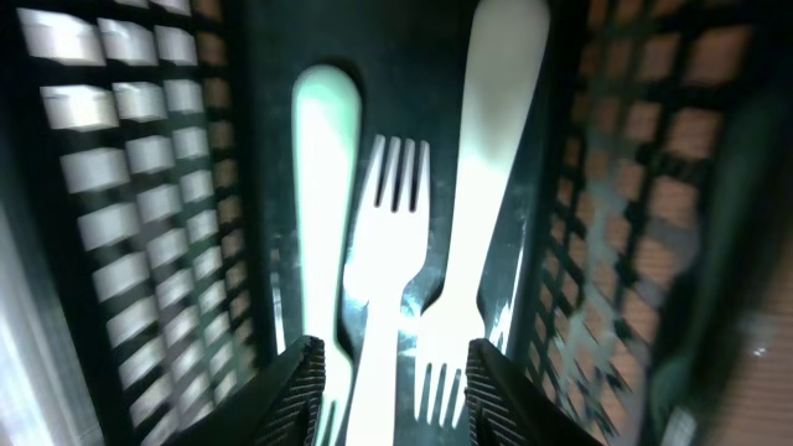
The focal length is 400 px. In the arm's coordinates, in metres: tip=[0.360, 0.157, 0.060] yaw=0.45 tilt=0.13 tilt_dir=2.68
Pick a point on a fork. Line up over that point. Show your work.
Fork: at (392, 231)
Going straight down, the gripper lands at: (405, 261)
Gap right in the image ≈ -0.006 m
Gap up in the image ≈ 0.012 m
Image right, in the arm's axes = (cos(yaw), sin(yaw)) = (cos(0.45), sin(0.45)) = (0.900, 0.435)
Image up, in the arm's axes = (-sin(yaw), cos(yaw)) = (-0.435, 0.900)
Move = gap right · image right + gap up · image up = -0.006 · (0.900, 0.435) + 0.012 · (-0.435, 0.900) = (-0.011, 0.008) m
New position = tip + move = (0.360, 0.157) + (-0.011, 0.008) = (0.349, 0.165) m
Distance to move = √((-0.011)² + 0.008²) = 0.014 m
Lined up to begin with (within 0.02 m)? 0.014 < 0.02, so yes
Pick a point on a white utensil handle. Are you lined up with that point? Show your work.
White utensil handle: at (326, 99)
Going straight down, the gripper lands at: (405, 261)
Gap right in the image ≈ -0.027 m
Gap up in the image ≈ 0.059 m
Image right, in the arm's axes = (cos(yaw), sin(yaw)) = (cos(0.45), sin(0.45)) = (0.900, 0.435)
Image up, in the arm's axes = (-sin(yaw), cos(yaw)) = (-0.435, 0.900)
Move = gap right · image right + gap up · image up = -0.027 · (0.900, 0.435) + 0.059 · (-0.435, 0.900) = (-0.050, 0.041) m
New position = tip + move = (0.360, 0.157) + (-0.050, 0.041) = (0.310, 0.198) m
Distance to move = √((-0.050)² + 0.041²) = 0.065 m
Lined up (within 0.02 m)? 0.065 ≥ 0.02, so no
